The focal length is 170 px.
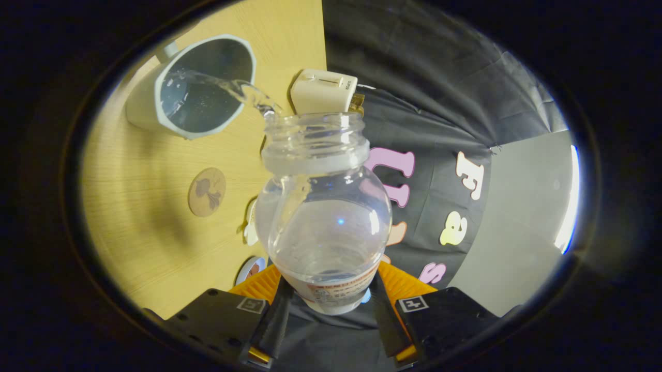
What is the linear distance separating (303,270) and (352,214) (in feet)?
0.125

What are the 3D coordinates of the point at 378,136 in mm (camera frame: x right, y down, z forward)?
(246, -356, 873)

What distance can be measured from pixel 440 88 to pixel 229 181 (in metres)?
1.144

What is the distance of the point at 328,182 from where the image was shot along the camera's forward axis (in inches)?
2.58

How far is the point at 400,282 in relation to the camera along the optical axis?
0.307ft

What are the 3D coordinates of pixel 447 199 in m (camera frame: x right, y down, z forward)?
(0.688, 0.046, 0.876)

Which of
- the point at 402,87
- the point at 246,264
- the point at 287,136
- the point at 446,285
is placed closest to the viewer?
the point at 287,136

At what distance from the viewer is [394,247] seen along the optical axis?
84.7 centimetres

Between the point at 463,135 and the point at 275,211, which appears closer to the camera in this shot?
the point at 275,211

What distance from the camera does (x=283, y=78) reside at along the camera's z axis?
0.282 m

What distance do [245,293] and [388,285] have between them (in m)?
0.092

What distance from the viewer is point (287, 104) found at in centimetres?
37.9

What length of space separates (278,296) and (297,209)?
68 millimetres

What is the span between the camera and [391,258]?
0.842 meters

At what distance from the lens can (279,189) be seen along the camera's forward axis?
0.069 metres

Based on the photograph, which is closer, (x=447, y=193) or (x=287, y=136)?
(x=287, y=136)

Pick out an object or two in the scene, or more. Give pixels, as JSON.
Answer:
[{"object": "fine grain", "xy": [134, 227]}, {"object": "plain grey panel", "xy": [527, 206]}, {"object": "booth", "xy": [414, 67]}]

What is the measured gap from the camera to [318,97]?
1.133 feet
